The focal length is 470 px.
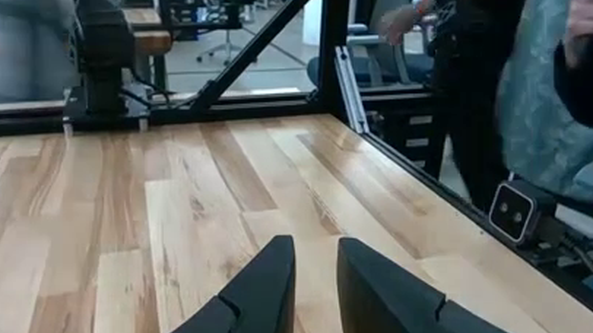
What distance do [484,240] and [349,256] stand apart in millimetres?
407

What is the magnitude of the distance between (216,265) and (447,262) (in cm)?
20.3

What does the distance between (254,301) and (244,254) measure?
354mm

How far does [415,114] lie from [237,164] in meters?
0.406

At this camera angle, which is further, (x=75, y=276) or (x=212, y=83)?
(x=212, y=83)

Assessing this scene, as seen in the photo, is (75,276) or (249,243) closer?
(75,276)

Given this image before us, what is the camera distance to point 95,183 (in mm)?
540

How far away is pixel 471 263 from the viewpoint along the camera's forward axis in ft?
1.380

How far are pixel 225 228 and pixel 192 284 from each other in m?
0.092

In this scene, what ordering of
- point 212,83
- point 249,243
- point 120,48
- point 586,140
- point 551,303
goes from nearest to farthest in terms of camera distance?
point 551,303 < point 249,243 < point 120,48 < point 212,83 < point 586,140

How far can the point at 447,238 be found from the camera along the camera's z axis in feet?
1.498

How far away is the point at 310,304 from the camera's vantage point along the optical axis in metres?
0.360

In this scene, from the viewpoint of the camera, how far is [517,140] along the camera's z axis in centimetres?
222.9

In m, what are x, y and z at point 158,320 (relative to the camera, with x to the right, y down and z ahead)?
(-0.101, 0.112, 0.336)

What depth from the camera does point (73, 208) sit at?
0.486 meters

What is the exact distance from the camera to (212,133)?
2.337 ft

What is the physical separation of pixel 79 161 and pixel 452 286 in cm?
46.9

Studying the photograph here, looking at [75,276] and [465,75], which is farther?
[465,75]

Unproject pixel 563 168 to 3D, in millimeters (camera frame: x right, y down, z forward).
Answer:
(1147, 11, 2078)

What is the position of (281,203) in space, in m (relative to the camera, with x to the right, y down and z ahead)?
(-0.017, 0.041, 0.512)

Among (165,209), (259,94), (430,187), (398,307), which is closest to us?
(398,307)

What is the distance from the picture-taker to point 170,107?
0.742 m

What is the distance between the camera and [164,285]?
1.226ft
